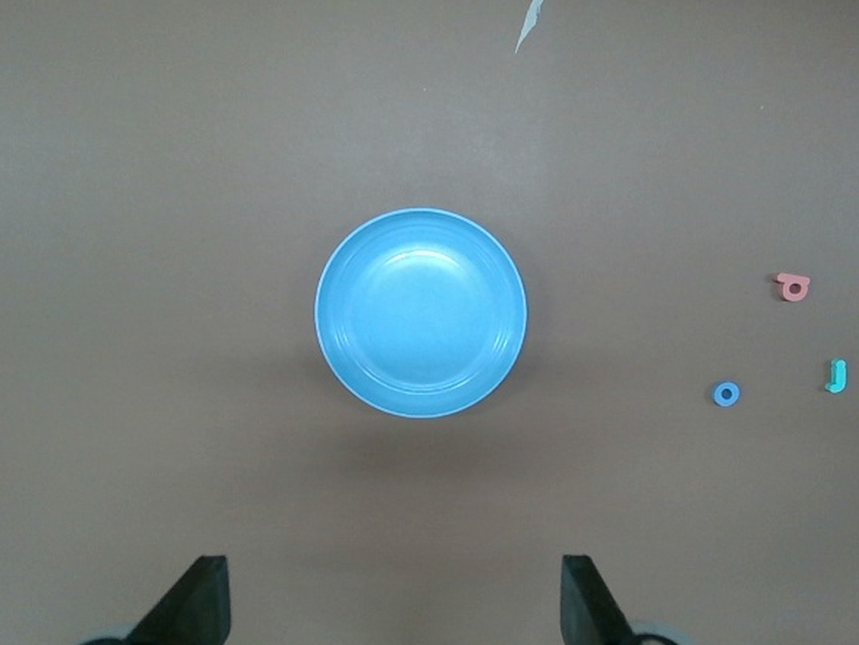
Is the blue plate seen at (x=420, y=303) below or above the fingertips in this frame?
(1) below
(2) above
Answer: (2)
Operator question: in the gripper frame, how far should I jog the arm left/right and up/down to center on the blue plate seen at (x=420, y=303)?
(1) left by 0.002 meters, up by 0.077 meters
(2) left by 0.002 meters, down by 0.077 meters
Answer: (1)
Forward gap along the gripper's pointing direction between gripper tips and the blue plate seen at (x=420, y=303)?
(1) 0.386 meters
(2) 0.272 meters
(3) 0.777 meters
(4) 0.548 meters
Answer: (1)
